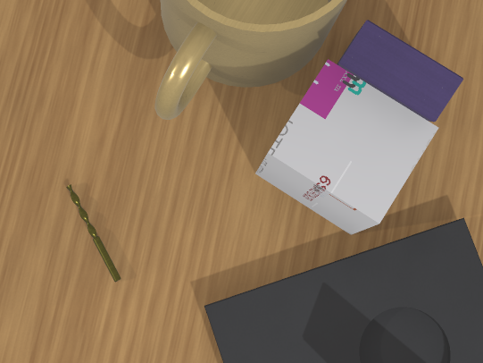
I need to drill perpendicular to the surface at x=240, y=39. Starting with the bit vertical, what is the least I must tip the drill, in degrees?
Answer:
90
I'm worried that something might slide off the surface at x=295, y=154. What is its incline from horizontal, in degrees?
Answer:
0
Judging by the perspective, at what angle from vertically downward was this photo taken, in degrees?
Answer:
8
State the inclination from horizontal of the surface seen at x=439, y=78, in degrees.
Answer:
14
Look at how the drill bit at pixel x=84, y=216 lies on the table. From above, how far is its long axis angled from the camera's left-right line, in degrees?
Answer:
61
